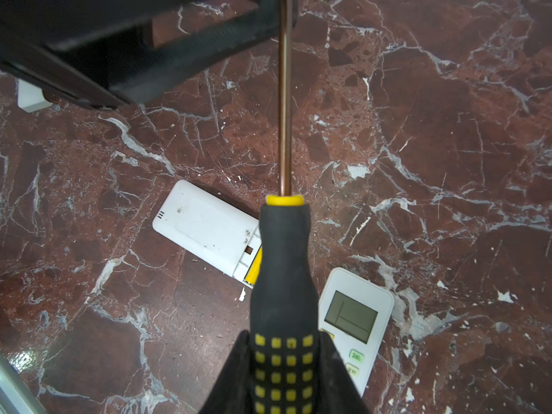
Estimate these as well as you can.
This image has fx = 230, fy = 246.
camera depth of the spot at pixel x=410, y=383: 0.185 m
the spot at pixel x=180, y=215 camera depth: 0.222 m
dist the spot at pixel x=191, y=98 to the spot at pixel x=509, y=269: 0.352 m
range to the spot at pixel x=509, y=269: 0.195 m
